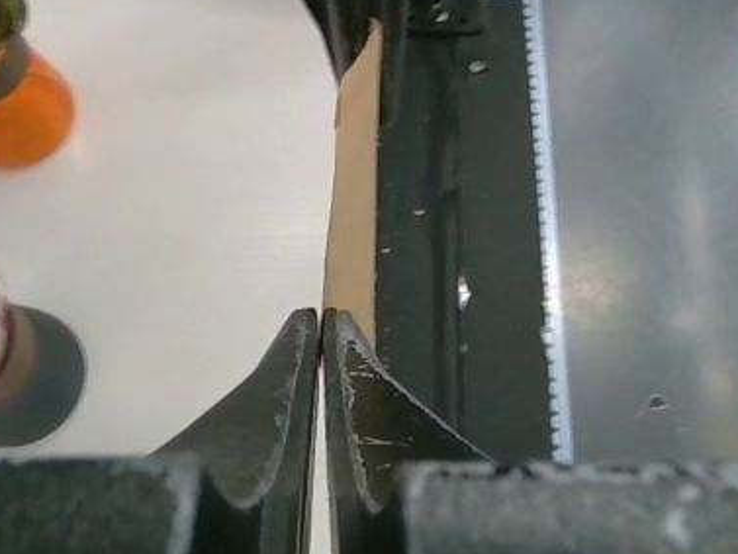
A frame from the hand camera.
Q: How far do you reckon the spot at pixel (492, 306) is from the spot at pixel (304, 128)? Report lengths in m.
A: roughly 0.191 metres
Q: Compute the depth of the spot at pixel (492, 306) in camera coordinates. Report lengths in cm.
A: I'd estimate 52.8 centimetres.
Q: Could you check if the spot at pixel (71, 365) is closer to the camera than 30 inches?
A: yes
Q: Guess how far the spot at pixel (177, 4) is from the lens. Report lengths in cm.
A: Approximately 59.8 centimetres.
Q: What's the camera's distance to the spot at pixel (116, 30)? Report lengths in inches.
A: Depth: 23.2 inches.
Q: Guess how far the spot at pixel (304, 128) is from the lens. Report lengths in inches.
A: I'd say 22.4 inches.
